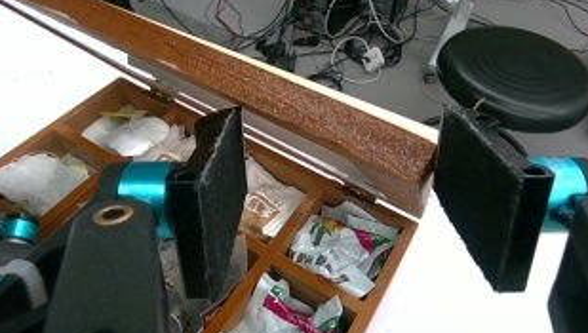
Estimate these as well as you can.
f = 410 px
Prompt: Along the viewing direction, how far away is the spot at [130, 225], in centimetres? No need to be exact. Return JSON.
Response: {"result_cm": 7}

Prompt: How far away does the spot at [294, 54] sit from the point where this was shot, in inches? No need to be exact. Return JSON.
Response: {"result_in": 62}

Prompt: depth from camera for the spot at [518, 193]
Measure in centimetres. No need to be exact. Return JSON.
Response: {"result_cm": 7}

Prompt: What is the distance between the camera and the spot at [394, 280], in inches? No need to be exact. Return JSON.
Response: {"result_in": 11}

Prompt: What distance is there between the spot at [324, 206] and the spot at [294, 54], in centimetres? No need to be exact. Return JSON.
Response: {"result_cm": 138}

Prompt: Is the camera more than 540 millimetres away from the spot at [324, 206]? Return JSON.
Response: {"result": false}

